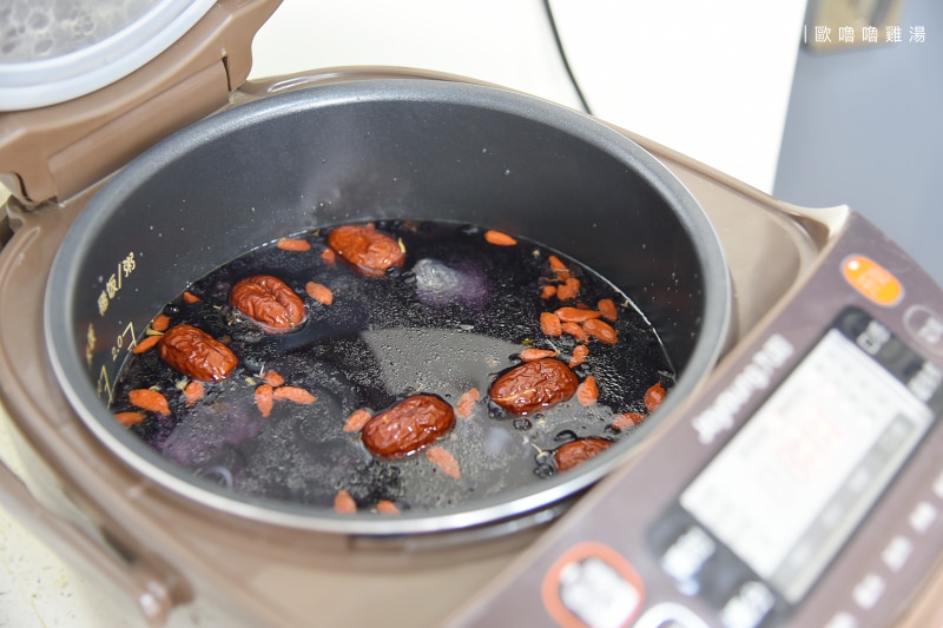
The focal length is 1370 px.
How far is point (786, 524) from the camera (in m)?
0.398
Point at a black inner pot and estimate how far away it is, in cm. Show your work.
Location: (367, 183)
Edges: (55, 263), (701, 211)
Size in the image = √((701 − 55)² + (263 − 211)²) = 648 px
Real size ≈ 24.8 cm
Depth = focal length × real size / size in the image = 1370 × 24.8 / 648 = 52.4 cm
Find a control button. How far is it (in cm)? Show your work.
Location: (687, 555)
Edges: (671, 576), (705, 533)
Size in the image = √((705 − 671)² + (576 − 533)²) = 55 px
Real size ≈ 1.6 cm
Depth = focal length × real size / size in the image = 1370 × 1.6 / 55 = 39.9 cm
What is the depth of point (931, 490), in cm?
41.2
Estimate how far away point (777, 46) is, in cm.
66.9
